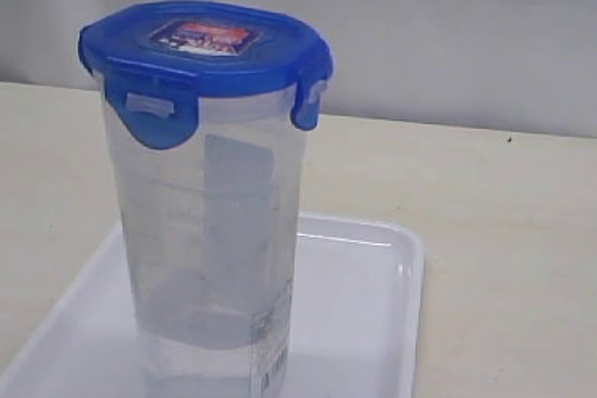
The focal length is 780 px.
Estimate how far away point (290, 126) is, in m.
0.29
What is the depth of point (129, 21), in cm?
28.8
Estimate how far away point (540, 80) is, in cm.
69.8
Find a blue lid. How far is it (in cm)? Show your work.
Location: (161, 56)
Edges: (102, 83), (329, 53)
Size in pixels = √((329 - 102)² + (83 - 53)²) = 229 px
Physical size ≈ 8.2 cm
Depth = focal length · physical size / size in pixels = 780 · 8.2 / 229 = 27.9 cm
